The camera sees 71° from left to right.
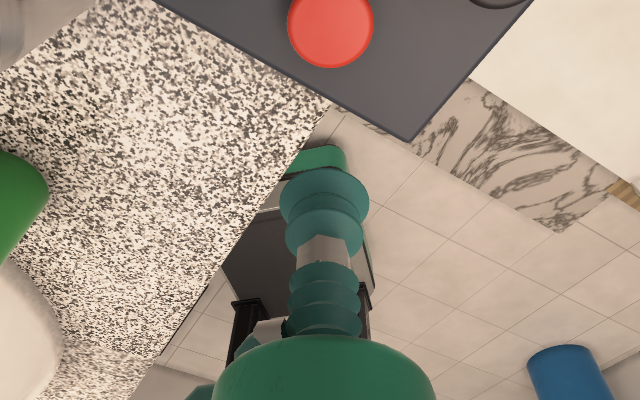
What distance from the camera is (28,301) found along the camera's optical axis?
0.450 metres

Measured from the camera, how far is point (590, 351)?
2088 mm

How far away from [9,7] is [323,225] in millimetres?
169

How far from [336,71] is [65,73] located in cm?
19.5

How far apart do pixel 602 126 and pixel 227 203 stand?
129.1cm

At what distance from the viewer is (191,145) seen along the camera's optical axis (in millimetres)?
352

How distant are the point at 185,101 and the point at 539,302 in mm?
1913

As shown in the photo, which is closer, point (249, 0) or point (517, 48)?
point (249, 0)

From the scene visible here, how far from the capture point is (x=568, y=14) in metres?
1.100

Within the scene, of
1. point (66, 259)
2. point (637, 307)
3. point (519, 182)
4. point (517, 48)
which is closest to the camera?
point (66, 259)

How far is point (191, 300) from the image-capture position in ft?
1.559

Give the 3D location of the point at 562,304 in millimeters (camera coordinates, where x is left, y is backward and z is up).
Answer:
(-1013, -1880, -436)

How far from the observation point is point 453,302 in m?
1.879

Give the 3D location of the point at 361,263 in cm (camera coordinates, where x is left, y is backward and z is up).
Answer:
(-13.1, -142.2, -20.1)

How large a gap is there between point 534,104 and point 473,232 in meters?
0.533

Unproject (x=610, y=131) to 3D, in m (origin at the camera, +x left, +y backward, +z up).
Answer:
(-0.843, -1.306, 0.199)

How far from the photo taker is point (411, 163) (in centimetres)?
143.3

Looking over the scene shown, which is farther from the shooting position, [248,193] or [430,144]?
[430,144]

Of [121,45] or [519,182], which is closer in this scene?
[121,45]

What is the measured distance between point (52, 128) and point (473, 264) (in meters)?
1.626

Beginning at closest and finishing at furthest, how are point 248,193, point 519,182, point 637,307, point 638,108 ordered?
point 248,193 → point 638,108 → point 519,182 → point 637,307

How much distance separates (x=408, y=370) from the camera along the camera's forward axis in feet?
0.232

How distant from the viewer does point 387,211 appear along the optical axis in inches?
61.53
